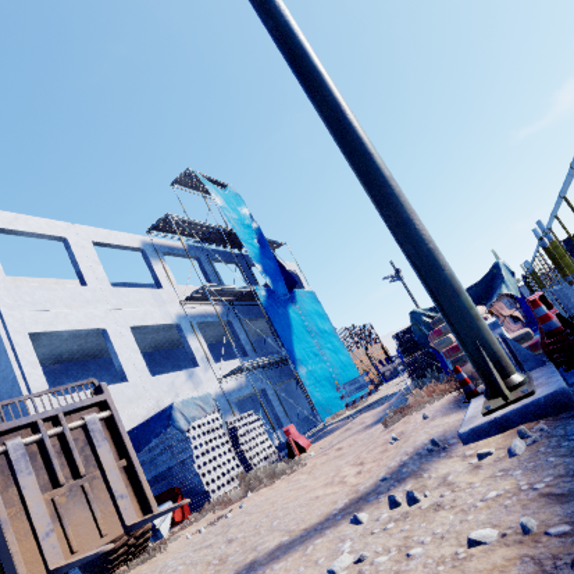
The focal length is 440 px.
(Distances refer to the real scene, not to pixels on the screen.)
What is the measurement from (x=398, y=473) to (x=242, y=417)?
31.6 ft

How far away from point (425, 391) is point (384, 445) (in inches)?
47.2

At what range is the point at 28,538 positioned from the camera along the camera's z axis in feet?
17.8

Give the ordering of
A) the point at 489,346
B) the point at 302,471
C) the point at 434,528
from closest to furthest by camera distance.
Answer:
the point at 434,528, the point at 489,346, the point at 302,471

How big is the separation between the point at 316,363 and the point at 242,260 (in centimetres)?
842

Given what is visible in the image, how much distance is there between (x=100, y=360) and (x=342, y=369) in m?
13.8

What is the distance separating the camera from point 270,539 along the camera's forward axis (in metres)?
4.36

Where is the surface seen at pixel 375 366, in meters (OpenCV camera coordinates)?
(7.39, 6.63, 36.11)

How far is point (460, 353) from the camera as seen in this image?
25.8 feet

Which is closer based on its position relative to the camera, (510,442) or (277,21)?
(510,442)

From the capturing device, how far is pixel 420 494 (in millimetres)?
3230

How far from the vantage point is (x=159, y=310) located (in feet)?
63.7

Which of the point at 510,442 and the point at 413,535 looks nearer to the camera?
the point at 413,535

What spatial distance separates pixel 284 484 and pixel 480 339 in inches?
235

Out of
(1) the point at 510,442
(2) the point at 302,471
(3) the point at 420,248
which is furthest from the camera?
(2) the point at 302,471

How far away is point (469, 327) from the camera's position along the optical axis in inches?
172

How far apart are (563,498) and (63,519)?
19.4 feet

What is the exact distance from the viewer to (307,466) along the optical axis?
920 cm

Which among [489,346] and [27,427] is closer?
[489,346]

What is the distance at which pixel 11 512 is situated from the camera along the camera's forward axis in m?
5.36

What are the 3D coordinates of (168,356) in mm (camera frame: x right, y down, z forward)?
(-6399, 3870, 24327)

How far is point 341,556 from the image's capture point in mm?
2650

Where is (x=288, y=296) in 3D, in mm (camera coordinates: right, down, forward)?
(128, 642, 25624)
